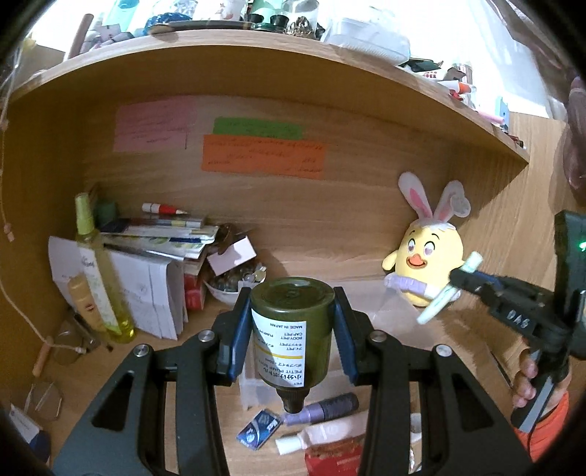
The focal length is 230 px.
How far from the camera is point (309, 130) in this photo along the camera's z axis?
1.150ft

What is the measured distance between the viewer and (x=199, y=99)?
289mm

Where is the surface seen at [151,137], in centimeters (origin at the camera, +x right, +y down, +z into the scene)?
(-23.6, -16.6, 29.6)

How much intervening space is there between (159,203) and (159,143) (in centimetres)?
10.6

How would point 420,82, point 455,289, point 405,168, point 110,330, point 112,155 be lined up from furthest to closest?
1. point 405,168
2. point 112,155
3. point 110,330
4. point 455,289
5. point 420,82

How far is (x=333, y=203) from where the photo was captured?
1.366 ft

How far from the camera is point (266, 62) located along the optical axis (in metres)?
0.153

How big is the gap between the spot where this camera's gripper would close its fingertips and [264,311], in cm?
3.9

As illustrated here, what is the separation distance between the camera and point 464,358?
26.9cm

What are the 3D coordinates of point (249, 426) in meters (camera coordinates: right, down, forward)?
(-0.046, 0.206, 0.176)

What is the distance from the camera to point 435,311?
207 millimetres

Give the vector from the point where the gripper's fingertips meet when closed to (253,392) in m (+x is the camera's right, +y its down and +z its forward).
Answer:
(-0.038, 0.118, 0.050)

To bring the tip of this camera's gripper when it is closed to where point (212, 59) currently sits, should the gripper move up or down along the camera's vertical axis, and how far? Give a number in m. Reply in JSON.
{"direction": "up", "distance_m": 0.190}

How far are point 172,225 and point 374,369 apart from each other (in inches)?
13.11

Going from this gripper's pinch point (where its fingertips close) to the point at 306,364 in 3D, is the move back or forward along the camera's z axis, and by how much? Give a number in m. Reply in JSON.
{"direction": "back", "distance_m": 0.038}

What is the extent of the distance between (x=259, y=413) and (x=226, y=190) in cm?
33.5

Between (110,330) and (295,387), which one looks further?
(110,330)

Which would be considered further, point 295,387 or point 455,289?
point 455,289

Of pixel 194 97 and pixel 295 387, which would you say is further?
pixel 194 97

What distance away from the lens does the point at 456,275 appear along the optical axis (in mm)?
181

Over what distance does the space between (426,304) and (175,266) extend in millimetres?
441

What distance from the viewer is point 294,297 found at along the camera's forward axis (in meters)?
0.104

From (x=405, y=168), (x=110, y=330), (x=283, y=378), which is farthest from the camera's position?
(x=405, y=168)

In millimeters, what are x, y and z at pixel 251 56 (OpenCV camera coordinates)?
(-33, -148, 138)

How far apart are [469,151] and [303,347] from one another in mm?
524

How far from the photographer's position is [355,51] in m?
0.126

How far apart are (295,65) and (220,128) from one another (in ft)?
0.662
